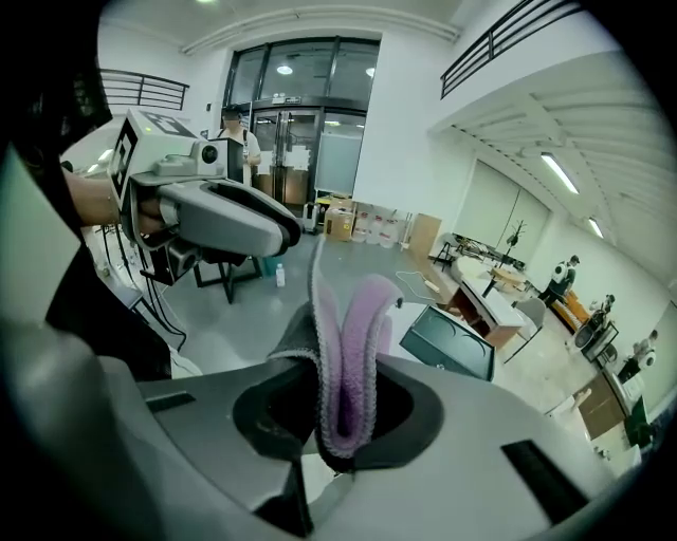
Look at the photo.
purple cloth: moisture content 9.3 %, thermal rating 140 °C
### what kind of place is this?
indoor lab or workshop

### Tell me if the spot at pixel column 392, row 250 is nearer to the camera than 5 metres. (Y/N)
Y

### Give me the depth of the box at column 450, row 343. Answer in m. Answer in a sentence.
It's roughly 0.35 metres from the lens.

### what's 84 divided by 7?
84 divided by 7 is 12.

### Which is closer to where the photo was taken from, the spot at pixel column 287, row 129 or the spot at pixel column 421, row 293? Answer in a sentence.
The spot at pixel column 421, row 293 is the nearer one.

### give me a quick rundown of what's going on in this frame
A gripper is holding a folded purple cloth in the foreground, with a second handheld gripper device up on the left. Behind it is a big white room with glass double doors, some boxes near the wall, and desks on the right. A few people are in the background.

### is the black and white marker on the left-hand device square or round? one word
Square

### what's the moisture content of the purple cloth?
The purple cloth's moisture content is 9.3 %.

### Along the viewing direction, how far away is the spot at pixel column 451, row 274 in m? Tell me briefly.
Somewhere near 3.05 metres.

